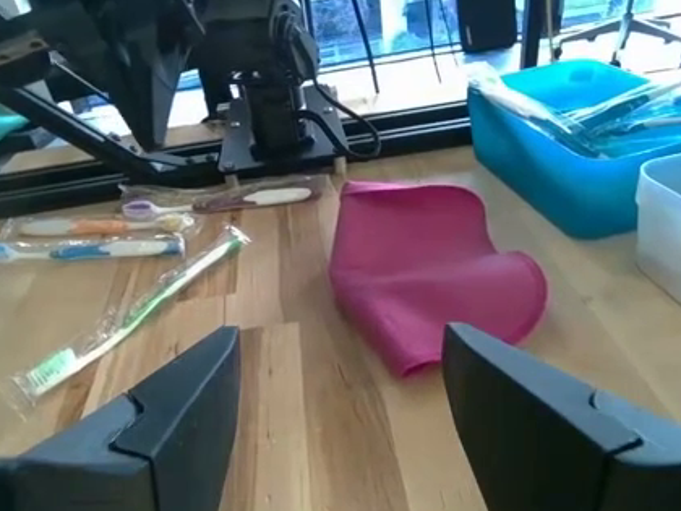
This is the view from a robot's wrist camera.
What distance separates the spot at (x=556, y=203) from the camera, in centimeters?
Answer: Approx. 39.4 cm
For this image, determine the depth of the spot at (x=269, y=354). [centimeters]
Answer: Approx. 32.3 cm
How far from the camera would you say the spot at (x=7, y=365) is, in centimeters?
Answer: Approx. 33.6 cm
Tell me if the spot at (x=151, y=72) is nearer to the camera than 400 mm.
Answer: Yes
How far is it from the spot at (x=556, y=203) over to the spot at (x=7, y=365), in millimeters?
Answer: Approx. 400 mm
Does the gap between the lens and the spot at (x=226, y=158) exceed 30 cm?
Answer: Yes
